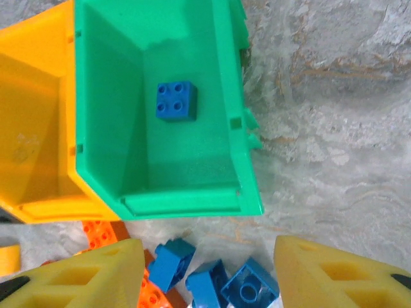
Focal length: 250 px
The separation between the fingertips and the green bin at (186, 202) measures 3.7 inches.
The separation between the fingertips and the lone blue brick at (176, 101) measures 5.9 inches.
